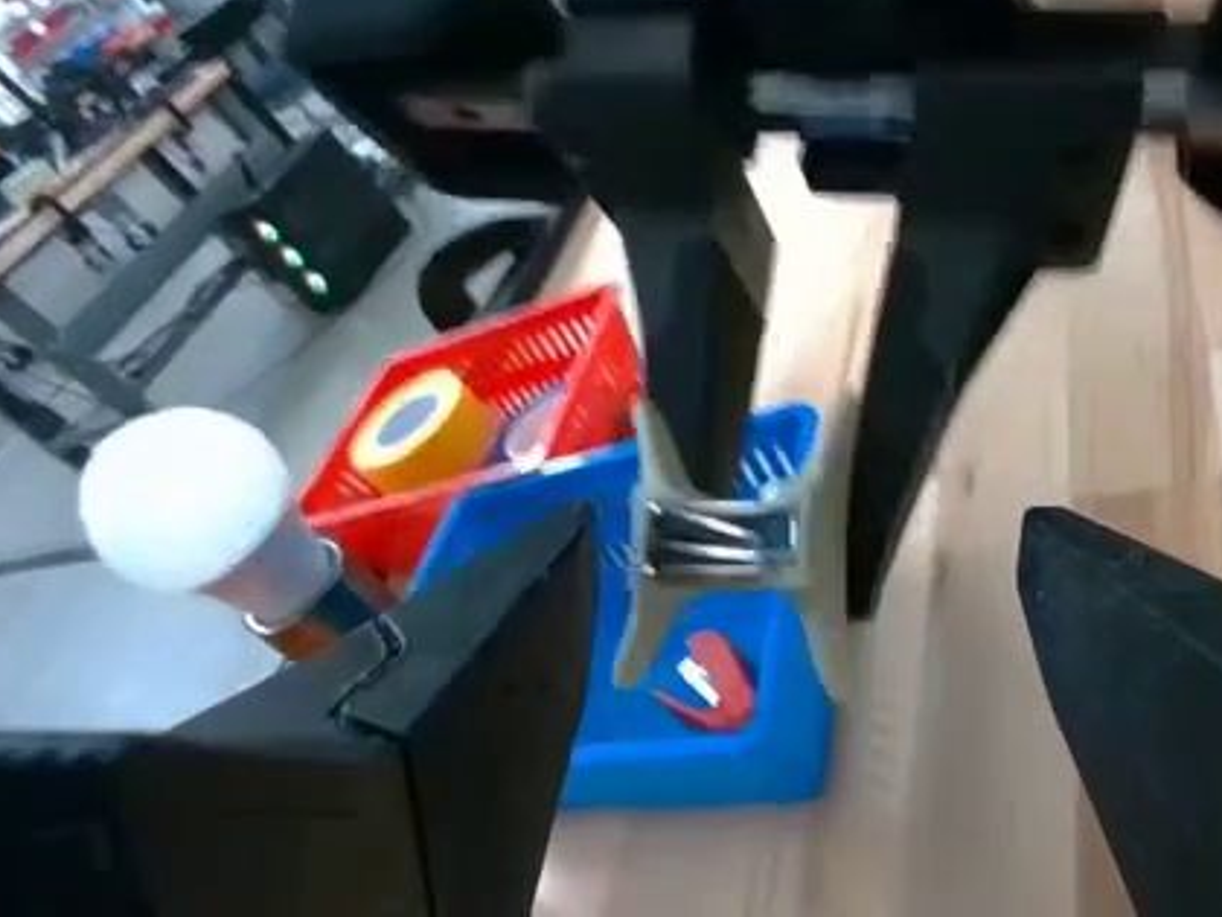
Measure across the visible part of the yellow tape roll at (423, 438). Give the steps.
Physical span ≈ 6.0 cm
Edge pixels: (377, 488), (472, 393)
Span in the image = √((472 − 377)² + (488 − 393)²) = 134 px
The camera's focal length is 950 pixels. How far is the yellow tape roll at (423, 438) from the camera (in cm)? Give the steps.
Depth = focal length × physical span / span in the image = 950 × 6.0 / 134 = 42.5 cm
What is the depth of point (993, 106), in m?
0.13
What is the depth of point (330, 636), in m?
0.33
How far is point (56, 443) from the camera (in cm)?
331.3
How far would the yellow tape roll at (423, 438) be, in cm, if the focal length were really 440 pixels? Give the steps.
Depth = focal length × physical span / span in the image = 440 × 6.0 / 134 = 19.7 cm
